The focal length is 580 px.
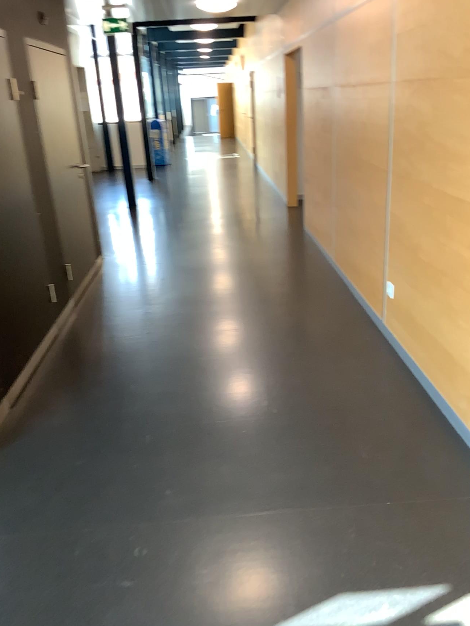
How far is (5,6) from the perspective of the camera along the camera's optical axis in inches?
149

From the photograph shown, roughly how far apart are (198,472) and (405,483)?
0.87m

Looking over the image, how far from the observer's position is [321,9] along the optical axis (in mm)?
4676

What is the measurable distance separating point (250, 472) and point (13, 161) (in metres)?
2.60

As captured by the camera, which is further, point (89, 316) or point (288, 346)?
point (89, 316)

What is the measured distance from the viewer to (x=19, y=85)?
13.0 ft

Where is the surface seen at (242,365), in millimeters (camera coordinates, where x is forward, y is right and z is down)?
(3467, 44, 318)

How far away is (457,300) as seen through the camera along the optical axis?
250 centimetres

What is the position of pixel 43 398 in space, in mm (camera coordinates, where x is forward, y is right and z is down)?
(3230, -1065, 477)

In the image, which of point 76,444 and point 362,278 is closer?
point 76,444

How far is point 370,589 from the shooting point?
6.14 feet

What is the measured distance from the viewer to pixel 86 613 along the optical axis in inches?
73.4

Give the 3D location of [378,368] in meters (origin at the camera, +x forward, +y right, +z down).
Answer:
(3.33, 0.83, 0.32)

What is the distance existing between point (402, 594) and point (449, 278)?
134 cm

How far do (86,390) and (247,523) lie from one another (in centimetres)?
146

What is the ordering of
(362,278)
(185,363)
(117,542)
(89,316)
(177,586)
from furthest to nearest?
(89,316)
(362,278)
(185,363)
(117,542)
(177,586)

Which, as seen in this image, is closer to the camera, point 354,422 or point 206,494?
point 206,494

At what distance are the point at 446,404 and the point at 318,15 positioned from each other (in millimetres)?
3580

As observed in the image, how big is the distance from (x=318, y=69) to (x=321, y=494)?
3.87m

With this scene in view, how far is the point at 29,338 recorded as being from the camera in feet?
12.1

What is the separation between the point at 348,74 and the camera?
12.8 feet

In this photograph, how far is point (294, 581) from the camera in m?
1.92

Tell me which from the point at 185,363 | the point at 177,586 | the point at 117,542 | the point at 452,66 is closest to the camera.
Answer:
the point at 177,586
